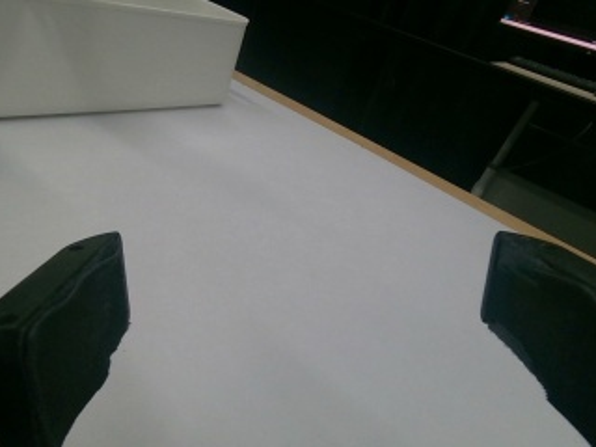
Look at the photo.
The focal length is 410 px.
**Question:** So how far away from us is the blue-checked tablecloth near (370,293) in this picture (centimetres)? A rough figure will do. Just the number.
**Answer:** Can't see any blue-checked tablecloth.

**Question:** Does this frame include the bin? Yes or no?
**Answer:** Yes.

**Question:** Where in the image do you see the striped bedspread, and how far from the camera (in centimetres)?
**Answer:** Striped bedspread not found.

